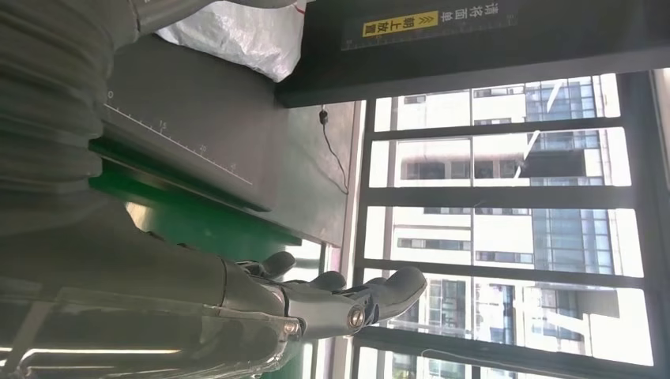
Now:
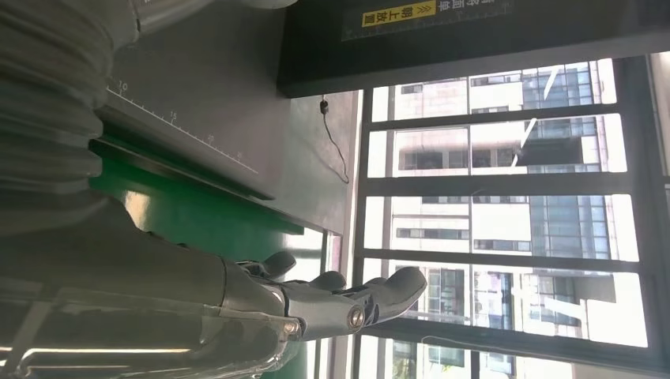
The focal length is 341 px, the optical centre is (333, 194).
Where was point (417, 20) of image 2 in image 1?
[419, 30]
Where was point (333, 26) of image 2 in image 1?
[333, 36]
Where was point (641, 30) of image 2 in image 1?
[647, 45]
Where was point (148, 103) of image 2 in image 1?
[137, 112]
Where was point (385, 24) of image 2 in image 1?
[386, 34]
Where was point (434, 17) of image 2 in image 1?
[437, 28]
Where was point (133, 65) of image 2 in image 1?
[123, 74]
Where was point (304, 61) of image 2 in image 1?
[303, 71]
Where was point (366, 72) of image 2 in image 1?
[366, 83]
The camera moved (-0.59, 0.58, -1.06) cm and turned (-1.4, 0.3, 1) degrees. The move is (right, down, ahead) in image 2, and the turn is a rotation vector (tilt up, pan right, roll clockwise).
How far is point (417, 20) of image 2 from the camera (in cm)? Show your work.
Match in image 1: (419, 30)
Lens distortion: small
Corrected for the turn = (419, 30) rotated by (1.4, -0.3, -1) degrees = (415, 18)
Parallax in x = 415 - 417 = -2 px, too small to triangulate
Estimated depth: about 40.0 cm
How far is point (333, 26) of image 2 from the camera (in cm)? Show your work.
Match in image 1: (333, 36)
Lens distortion: small
Corrected for the turn = (333, 36) rotated by (1.4, -0.3, -1) degrees = (328, 26)
Parallax in x = 328 - 333 = -5 px, too small to triangulate
Estimated depth: about 44.3 cm
